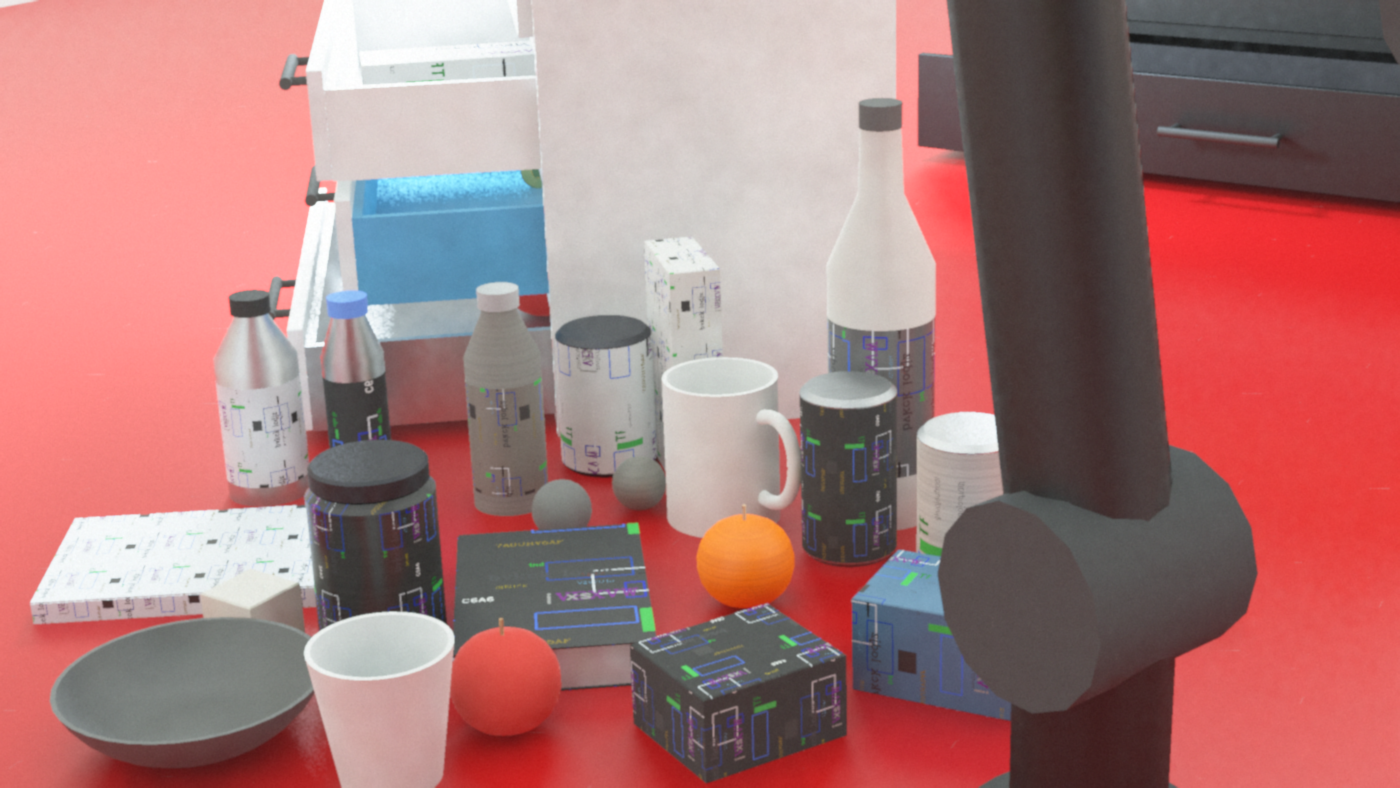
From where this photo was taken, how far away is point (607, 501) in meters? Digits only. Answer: 1.53
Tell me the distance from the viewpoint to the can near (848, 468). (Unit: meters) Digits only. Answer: 1.38
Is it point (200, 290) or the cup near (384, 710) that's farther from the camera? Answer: point (200, 290)
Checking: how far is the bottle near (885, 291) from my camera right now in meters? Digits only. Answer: 1.40
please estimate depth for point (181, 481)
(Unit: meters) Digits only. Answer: 1.60
